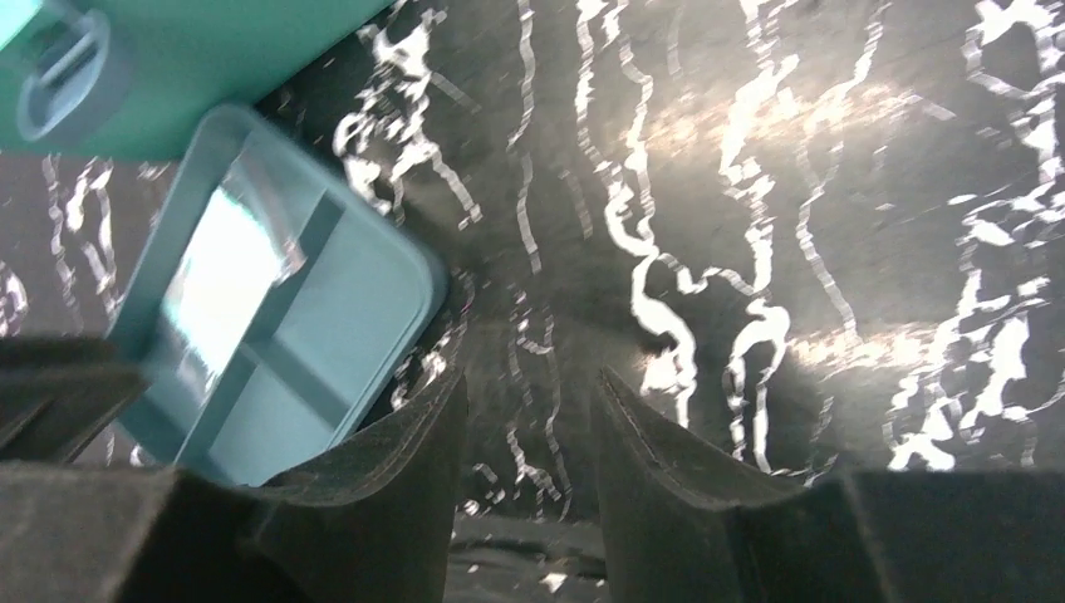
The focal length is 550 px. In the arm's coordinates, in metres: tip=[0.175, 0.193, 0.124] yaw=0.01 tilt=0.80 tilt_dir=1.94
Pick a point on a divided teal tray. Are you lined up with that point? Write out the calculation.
Divided teal tray: pixel (342, 319)
Going straight down, the gripper lands at: (608, 315)
Offset right in the image ≈ -0.145 m
Offset up in the image ≈ -0.008 m
Image right, in the arm's axes = (cos(yaw), sin(yaw)) = (cos(0.01), sin(0.01)) = (1.000, 0.010)
Image up, in the arm's axes = (-sin(yaw), cos(yaw)) = (-0.010, 1.000)
Move = offset right × image right + offset up × image up = -0.145 × (1.000, 0.010) + (-0.008) × (-0.010, 1.000) = (-0.145, -0.009) m
New position = tip + move = (0.175, 0.193) + (-0.145, -0.009) = (0.030, 0.184) m
Length of the move = √((-0.145)² + (-0.009)²) = 0.145 m
Lined up (within 0.02 m)? 0.145 ≥ 0.02, so no
